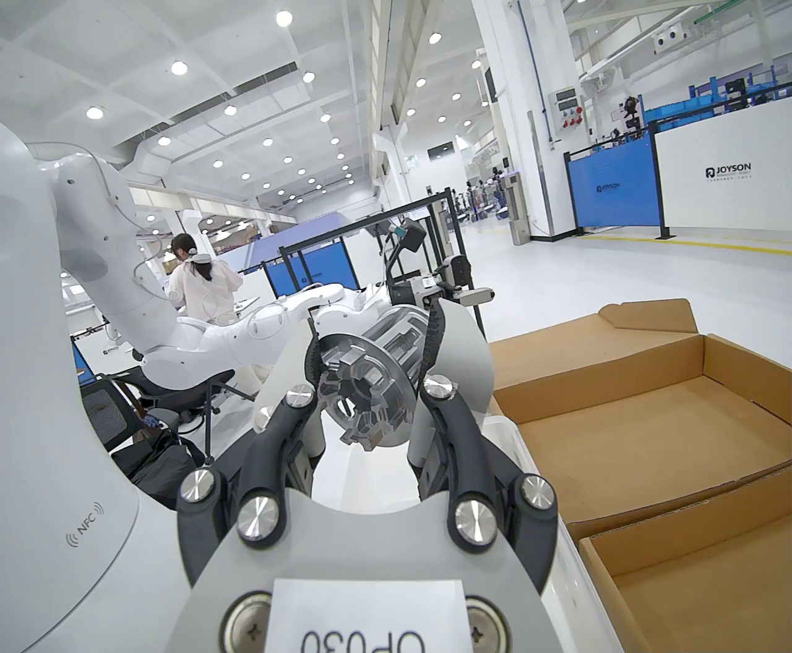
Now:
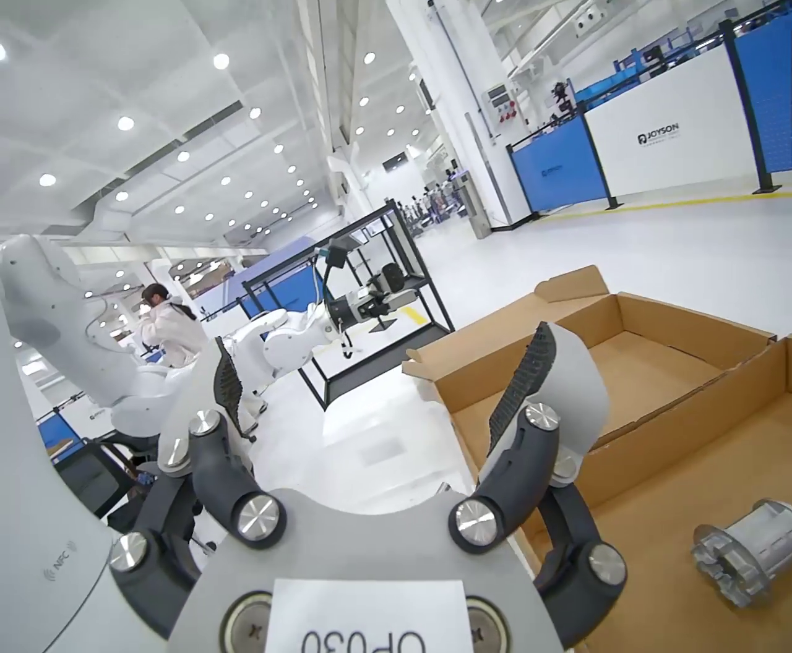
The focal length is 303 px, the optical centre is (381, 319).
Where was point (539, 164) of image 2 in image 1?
[595, 178]
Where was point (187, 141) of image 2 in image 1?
[237, 96]
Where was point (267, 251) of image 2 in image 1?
[296, 221]
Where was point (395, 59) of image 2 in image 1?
[461, 42]
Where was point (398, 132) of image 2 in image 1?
[449, 119]
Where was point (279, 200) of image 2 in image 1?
[317, 170]
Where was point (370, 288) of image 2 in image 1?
[437, 279]
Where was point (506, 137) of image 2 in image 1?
[566, 144]
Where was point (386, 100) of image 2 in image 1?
[444, 84]
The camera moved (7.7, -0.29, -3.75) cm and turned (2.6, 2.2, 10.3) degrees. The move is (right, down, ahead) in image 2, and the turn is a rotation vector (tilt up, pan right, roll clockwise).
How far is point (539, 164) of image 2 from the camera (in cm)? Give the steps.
In image 1: (595, 178)
Lens distortion: too large to triangulate
Estimated depth: about 377.4 cm
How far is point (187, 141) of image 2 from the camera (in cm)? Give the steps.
In image 1: (237, 96)
Lens distortion: too large to triangulate
Estimated depth: about 438.9 cm
